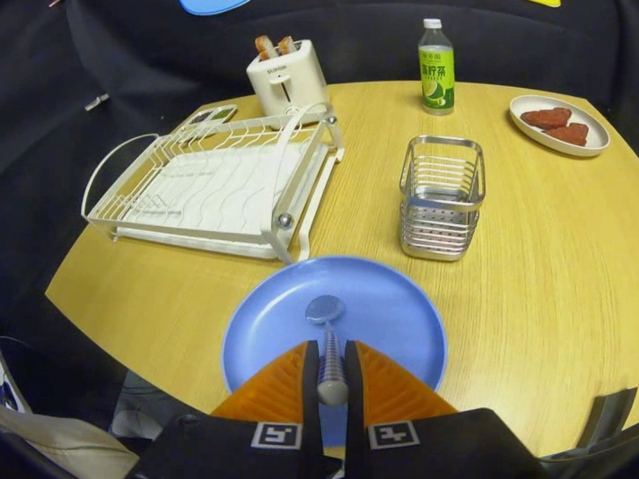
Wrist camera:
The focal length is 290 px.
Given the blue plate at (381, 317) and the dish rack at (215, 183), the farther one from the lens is the dish rack.
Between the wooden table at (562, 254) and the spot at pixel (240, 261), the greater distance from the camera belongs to the spot at pixel (240, 261).
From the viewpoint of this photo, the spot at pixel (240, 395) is 0.090 metres away.
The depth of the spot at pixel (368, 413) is 0.077 metres.
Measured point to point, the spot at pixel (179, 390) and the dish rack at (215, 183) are 0.351 metres apart.
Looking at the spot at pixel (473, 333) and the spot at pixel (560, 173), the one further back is the spot at pixel (560, 173).
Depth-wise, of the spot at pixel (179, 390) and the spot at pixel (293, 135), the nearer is the spot at pixel (179, 390).
